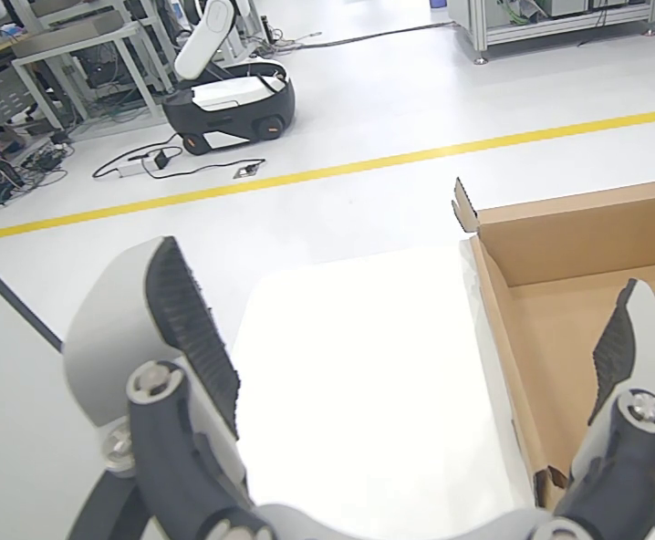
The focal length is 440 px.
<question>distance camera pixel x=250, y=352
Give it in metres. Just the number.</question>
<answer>0.43</answer>
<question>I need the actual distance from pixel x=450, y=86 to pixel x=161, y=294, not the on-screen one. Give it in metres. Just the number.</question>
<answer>2.77</answer>
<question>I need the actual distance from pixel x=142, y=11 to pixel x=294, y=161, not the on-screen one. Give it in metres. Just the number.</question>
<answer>2.07</answer>
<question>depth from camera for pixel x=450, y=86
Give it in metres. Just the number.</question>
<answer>2.52</answer>
